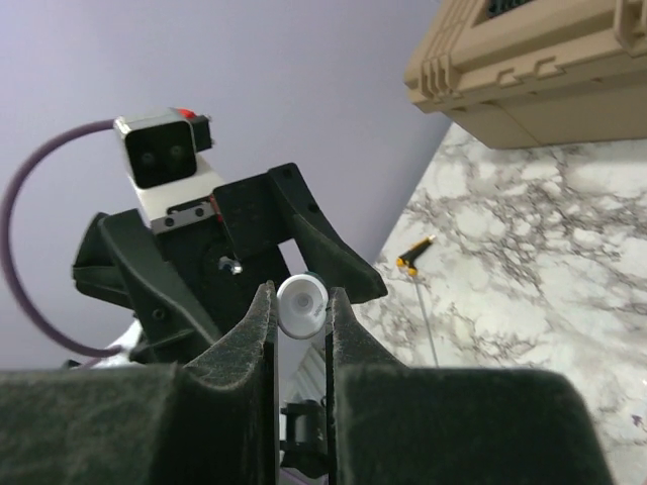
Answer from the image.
(1) Between pixel 236,224 and pixel 200,41, which is further from where the shot was taken?
Solution: Pixel 200,41
(2) Between pixel 273,52 and pixel 371,208, which is further from where the shot was taken?
Solution: Pixel 371,208
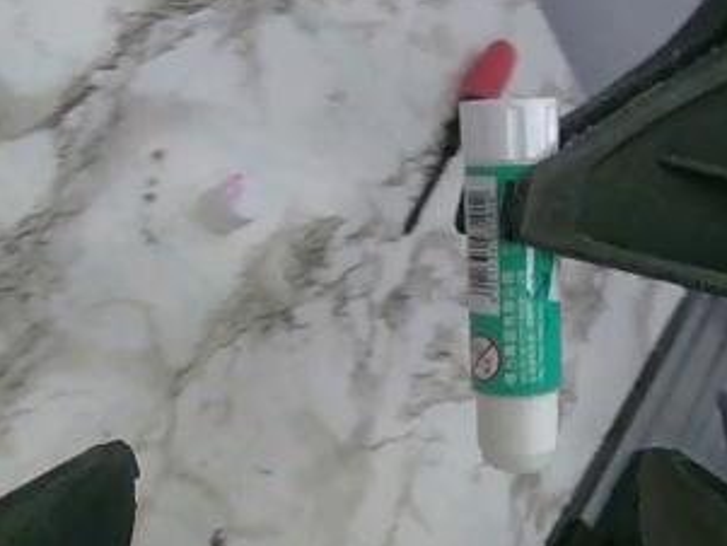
(3) Between pixel 373,436 and pixel 363,3, which is further from where the shot was taken?
Solution: Pixel 363,3
(4) Between pixel 416,155 and pixel 47,93, which is further from where the shot was taken?
Solution: Pixel 416,155
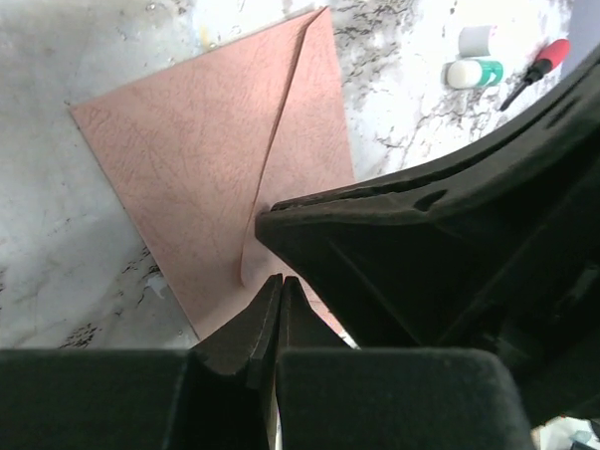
(5) Between pixel 201,169 and pixel 386,439, which is further from where the shot was taken?
Solution: Pixel 201,169
(6) Between pixel 164,238 and pixel 87,183, which is further from where the shot was taken?
Solution: Pixel 164,238
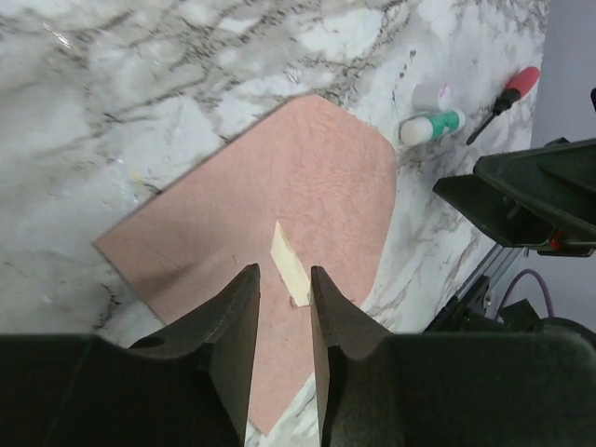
(7) Between pixel 345,137 and pixel 75,242, which is further from where the shot was taken?
Solution: Pixel 345,137
(8) Between pixel 524,214 and pixel 414,302, which is further from where the shot was taken?
Solution: Pixel 414,302
